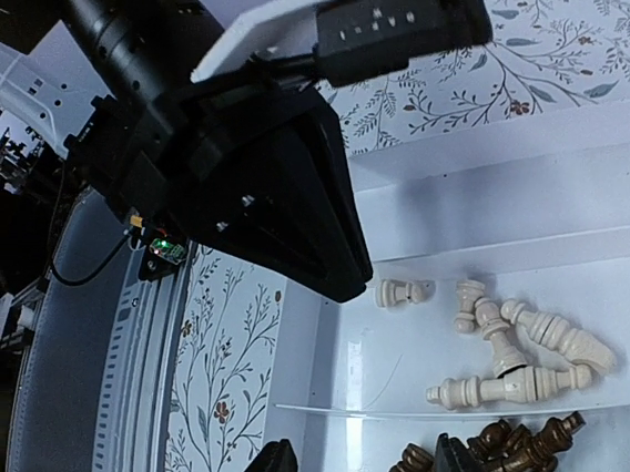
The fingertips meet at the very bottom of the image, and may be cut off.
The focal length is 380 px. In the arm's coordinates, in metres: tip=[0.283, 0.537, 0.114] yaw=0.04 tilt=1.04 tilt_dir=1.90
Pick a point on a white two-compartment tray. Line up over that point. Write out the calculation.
White two-compartment tray: at (575, 209)
Going straight down, the gripper lands at: (447, 455)
Offset right in the image ~ 0.095 m
Offset up in the image ~ 0.121 m
Image right, in the arm's axes = (cos(yaw), sin(yaw)) = (cos(0.04), sin(0.04)) = (0.999, 0.040)
Image up, in the arm's axes = (-sin(yaw), cos(yaw)) = (-0.040, 0.999)
Move = offset right * image right + offset up * image up = 0.095 * (0.999, 0.040) + 0.121 * (-0.040, 0.999) = (0.090, 0.125) m
New position = tip + move = (0.283, 0.537) + (0.090, 0.125) = (0.373, 0.662) m
Distance to move = sqrt(0.090**2 + 0.125**2) = 0.154 m
Lined up before the move (within 0.02 m)? 0.154 >= 0.02, so no
